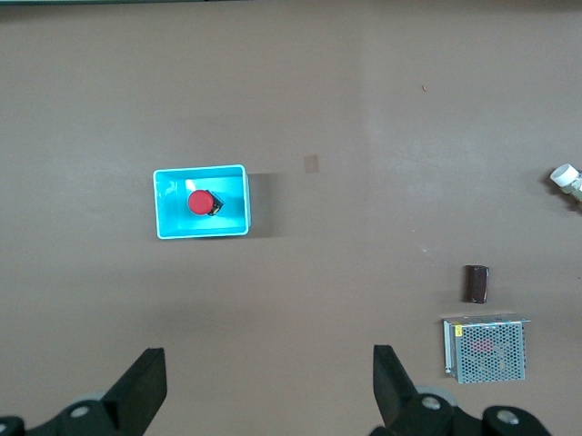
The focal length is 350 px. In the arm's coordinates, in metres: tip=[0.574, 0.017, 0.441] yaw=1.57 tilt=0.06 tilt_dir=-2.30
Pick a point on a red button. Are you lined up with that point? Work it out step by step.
Red button: at (201, 200)
Going straight down, the gripper lands at: (300, 245)
Gap right in the image ≈ -0.147 m
Gap up in the image ≈ 0.080 m
Image right, in the arm's axes = (cos(yaw), sin(yaw)) = (cos(1.57), sin(1.57)) = (0.001, 1.000)
Image up, in the arm's axes = (-sin(yaw), cos(yaw)) = (-1.000, 0.001)
Move = gap right · image right + gap up · image up = -0.147 · (0.001, 1.000) + 0.080 · (-1.000, 0.001) = (-0.080, -0.147) m
Goal = tip + move = (0.574, 0.017) + (-0.080, -0.147) = (0.494, -0.130) m
Distance to move = √((-0.080)² + (-0.147)²) = 0.167 m
Lined up (within 0.02 m)? 0.167 ≥ 0.02, so no
